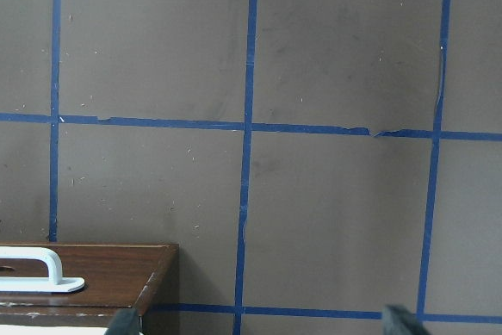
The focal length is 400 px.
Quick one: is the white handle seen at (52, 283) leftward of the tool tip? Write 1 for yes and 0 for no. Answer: 1
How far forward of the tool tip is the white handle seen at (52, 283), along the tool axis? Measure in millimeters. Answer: Approximately 219mm.
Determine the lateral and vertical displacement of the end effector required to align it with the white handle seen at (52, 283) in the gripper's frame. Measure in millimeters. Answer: Left: 184mm / down: 74mm.
